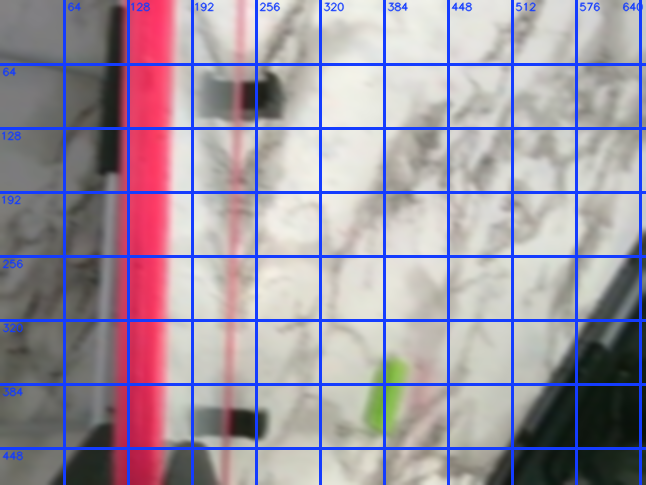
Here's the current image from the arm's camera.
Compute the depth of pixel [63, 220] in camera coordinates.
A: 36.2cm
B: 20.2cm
A

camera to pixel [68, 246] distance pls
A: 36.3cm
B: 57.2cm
A

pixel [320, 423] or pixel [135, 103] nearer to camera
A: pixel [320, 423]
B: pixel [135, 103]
B

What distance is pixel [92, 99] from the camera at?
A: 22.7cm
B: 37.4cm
B

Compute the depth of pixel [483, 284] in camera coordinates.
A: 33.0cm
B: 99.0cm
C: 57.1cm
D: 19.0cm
C

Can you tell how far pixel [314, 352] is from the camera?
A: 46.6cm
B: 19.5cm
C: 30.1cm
A

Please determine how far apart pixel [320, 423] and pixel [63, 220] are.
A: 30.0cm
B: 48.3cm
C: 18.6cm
C

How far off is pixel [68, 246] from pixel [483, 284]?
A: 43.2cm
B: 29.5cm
B

